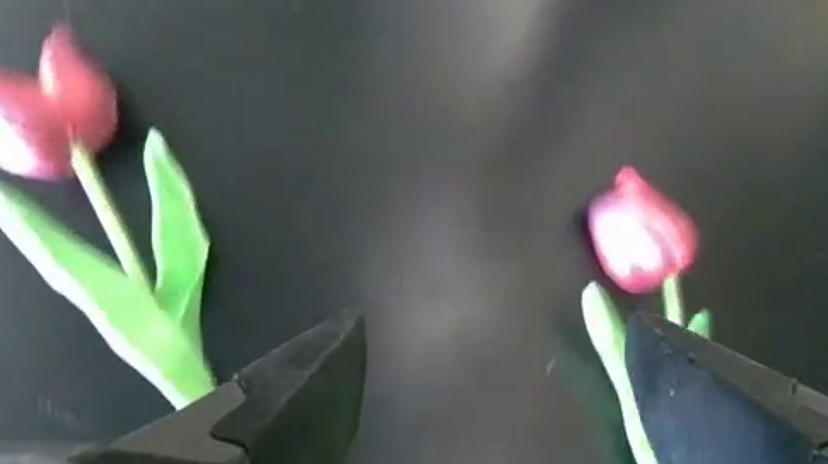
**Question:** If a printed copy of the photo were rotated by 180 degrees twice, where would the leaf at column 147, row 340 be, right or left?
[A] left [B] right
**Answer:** A

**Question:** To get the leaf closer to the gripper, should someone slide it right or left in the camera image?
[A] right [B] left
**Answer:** A

